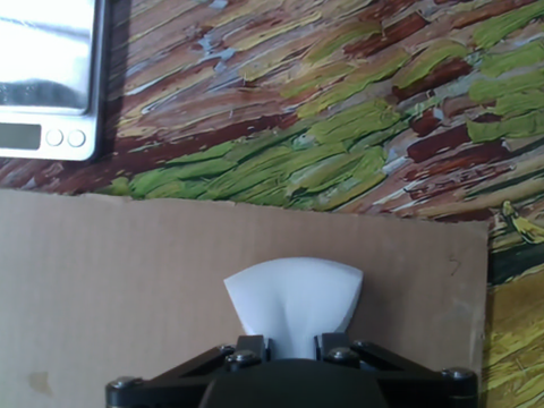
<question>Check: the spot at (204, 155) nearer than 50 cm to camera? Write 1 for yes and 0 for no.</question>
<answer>1</answer>
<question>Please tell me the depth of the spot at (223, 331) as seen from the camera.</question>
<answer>around 28.1 cm</answer>
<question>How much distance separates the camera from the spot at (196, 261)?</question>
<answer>around 28.5 cm</answer>
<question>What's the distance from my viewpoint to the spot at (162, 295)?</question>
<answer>around 28.6 cm</answer>
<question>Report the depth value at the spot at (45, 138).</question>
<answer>around 29.0 cm</answer>
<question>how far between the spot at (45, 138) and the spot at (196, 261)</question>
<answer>around 10.7 cm</answer>
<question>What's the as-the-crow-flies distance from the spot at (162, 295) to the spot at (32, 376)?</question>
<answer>around 8.5 cm</answer>
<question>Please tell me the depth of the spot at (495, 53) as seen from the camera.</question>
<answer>around 27.3 cm</answer>
